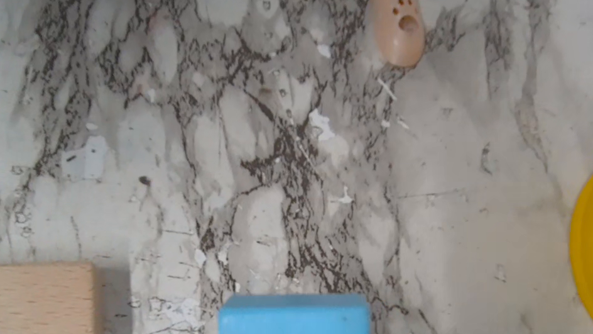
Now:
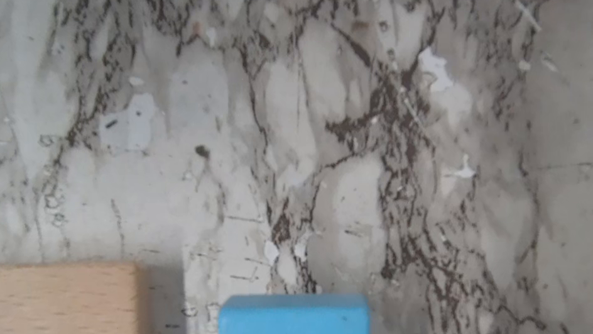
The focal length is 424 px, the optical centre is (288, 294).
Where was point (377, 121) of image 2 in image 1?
[279, 160]
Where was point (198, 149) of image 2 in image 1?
[141, 179]
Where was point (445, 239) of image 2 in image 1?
[332, 248]
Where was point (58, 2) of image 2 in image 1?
[28, 64]
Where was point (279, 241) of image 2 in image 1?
[206, 249]
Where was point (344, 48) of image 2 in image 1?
[254, 107]
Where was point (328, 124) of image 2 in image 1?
[242, 162]
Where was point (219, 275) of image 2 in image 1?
[158, 275]
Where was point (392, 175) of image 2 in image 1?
[291, 200]
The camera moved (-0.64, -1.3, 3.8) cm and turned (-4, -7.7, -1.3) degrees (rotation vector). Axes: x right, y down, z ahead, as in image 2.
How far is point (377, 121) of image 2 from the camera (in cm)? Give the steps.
Same point in image 1: (279, 160)
Lens distortion: small, but non-square pixels can throw off triangulation
Estimated depth ≈ 12.5 cm
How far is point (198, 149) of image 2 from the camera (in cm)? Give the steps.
Same point in image 1: (141, 179)
Lens distortion: small, but non-square pixels can throw off triangulation
Estimated depth ≈ 11.9 cm
